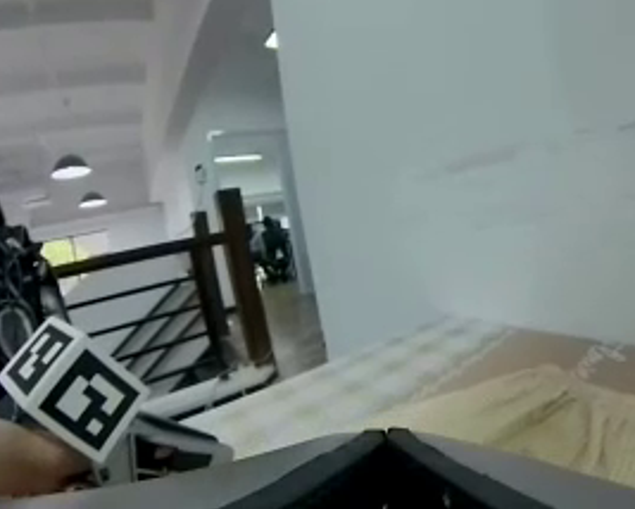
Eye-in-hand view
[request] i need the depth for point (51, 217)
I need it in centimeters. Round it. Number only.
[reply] 508
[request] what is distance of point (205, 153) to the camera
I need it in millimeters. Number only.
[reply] 4239
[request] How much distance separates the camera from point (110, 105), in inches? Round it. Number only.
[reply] 196
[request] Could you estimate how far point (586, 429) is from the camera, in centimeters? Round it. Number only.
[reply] 25
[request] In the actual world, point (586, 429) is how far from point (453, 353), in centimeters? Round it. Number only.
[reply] 25
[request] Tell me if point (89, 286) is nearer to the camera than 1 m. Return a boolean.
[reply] False
